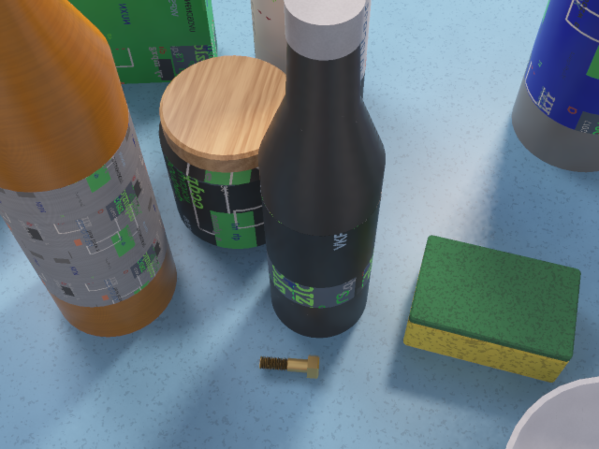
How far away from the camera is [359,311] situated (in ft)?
1.47

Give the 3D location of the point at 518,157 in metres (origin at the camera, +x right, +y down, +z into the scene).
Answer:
(0.153, -0.047, 0.524)

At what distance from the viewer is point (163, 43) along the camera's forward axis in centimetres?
53.4

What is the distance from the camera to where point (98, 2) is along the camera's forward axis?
50.1cm

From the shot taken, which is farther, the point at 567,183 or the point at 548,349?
the point at 567,183

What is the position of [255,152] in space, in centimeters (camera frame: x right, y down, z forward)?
(-2.4, -4.0, 41.0)

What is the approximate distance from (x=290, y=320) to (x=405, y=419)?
0.09m

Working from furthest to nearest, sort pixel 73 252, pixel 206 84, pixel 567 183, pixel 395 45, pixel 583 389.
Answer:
pixel 395 45, pixel 567 183, pixel 206 84, pixel 583 389, pixel 73 252

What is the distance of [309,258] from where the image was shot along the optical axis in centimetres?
37.3

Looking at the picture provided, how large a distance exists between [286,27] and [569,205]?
0.969ft

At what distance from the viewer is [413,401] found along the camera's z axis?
429mm

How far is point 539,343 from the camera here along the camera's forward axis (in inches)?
16.02

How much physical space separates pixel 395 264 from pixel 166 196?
0.16 m

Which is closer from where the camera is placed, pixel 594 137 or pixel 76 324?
pixel 76 324

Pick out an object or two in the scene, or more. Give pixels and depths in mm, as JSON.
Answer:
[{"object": "jar", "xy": [220, 145], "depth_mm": 411}, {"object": "bottle", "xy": [321, 173], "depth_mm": 324}]

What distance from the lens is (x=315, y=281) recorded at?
15.42 inches

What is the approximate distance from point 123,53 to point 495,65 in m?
0.28

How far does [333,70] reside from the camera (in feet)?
0.94
